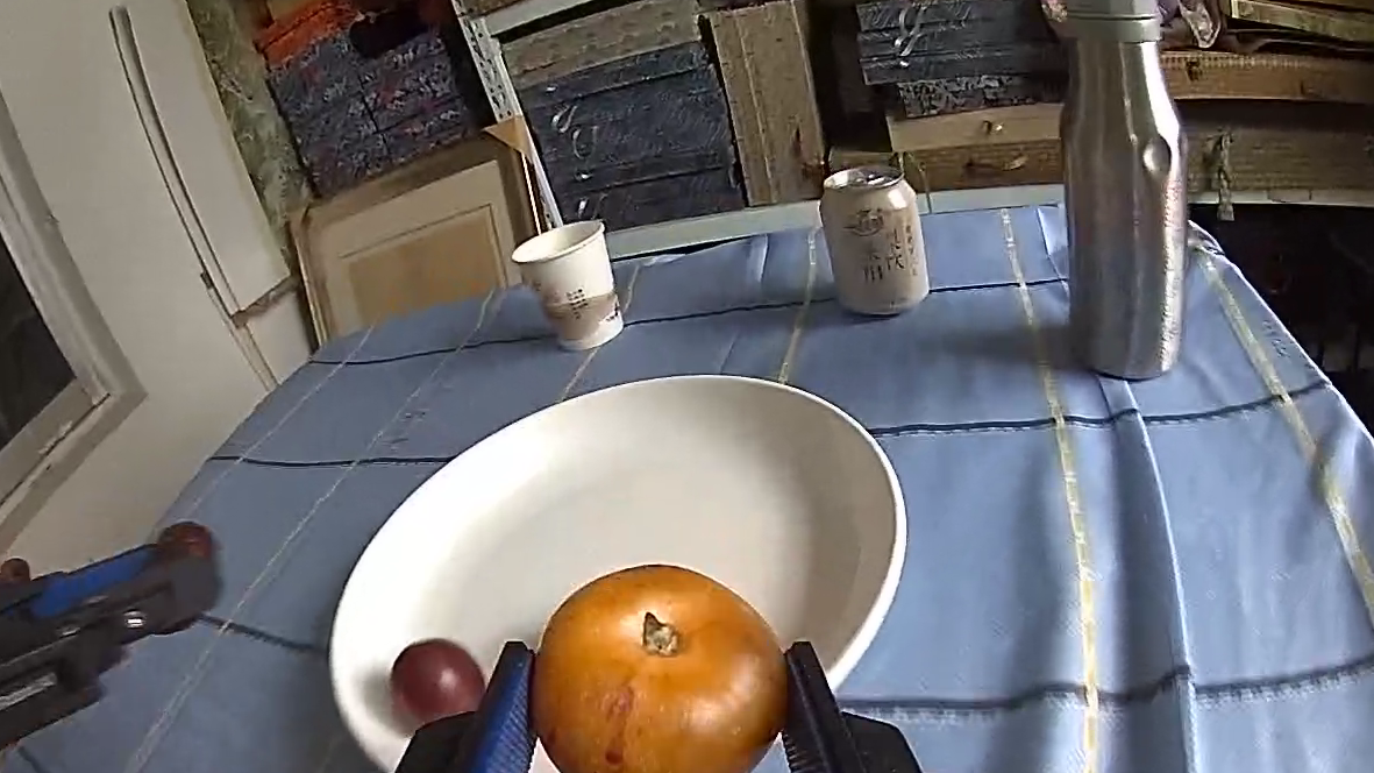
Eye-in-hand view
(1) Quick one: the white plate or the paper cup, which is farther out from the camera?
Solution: I think the paper cup.
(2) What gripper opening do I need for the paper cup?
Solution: Maybe 5.8cm.
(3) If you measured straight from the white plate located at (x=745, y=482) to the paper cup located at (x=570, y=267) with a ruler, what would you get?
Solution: I get 23.8cm.
